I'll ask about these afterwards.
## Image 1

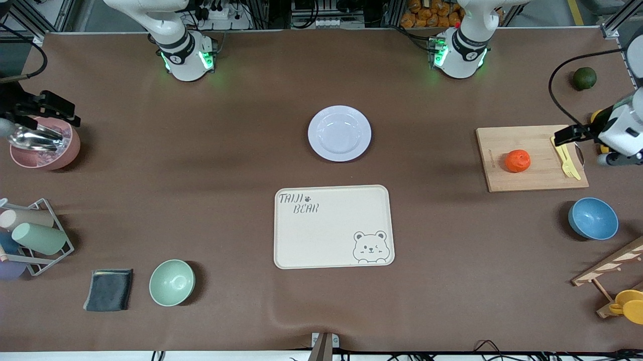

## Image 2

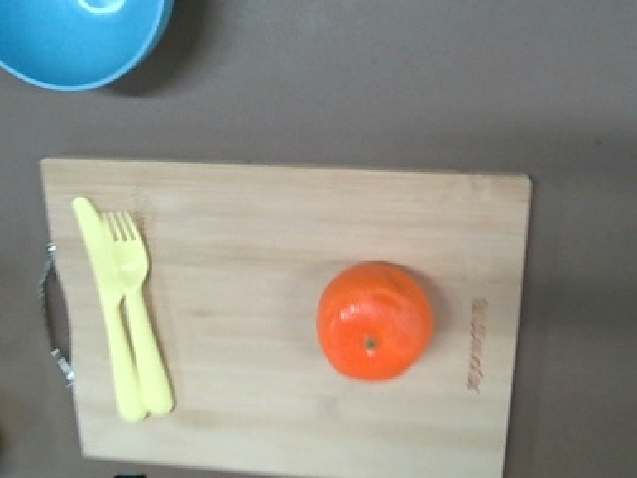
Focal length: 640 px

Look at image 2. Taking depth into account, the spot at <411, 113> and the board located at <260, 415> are 24.7 cm apart.
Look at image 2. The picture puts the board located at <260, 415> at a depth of 48.2 cm.
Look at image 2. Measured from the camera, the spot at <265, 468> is 49.4 cm away.
